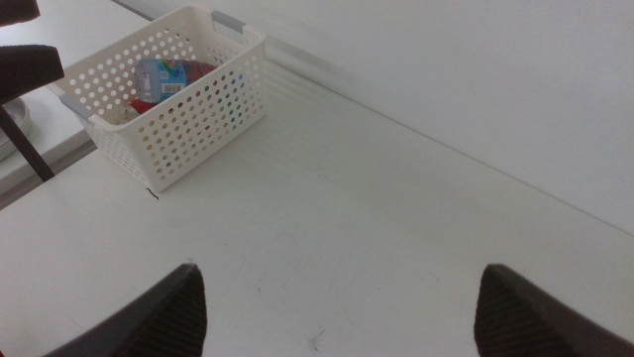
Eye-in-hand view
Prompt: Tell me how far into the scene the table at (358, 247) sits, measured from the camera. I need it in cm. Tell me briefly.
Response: It's about 59.0 cm away.

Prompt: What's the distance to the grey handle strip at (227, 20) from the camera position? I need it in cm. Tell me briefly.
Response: I'd estimate 68.0 cm.

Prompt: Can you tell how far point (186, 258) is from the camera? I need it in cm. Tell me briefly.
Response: 58.1 cm, roughly.

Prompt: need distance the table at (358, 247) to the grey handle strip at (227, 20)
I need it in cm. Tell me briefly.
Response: roughly 39.1 cm

